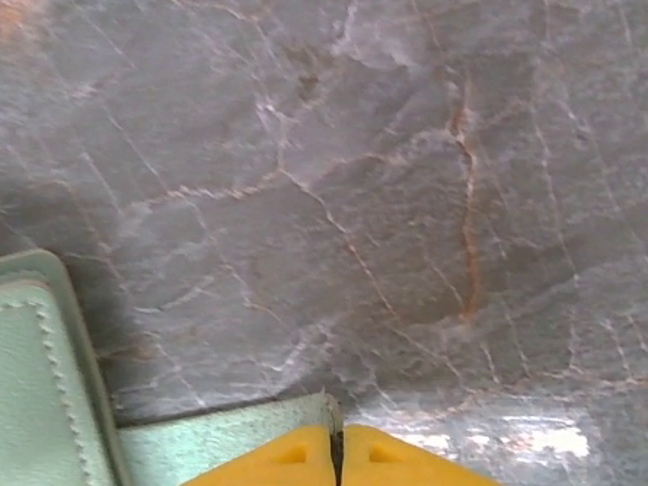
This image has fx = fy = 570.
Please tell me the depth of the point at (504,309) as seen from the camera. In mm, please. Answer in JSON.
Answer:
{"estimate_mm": 101}
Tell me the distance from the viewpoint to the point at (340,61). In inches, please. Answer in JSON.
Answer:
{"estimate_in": 3.8}
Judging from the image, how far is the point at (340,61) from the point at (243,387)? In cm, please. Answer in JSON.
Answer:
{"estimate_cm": 6.5}
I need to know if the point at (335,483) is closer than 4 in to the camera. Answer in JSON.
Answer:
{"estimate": true}
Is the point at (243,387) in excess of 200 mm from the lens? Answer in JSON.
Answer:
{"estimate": false}
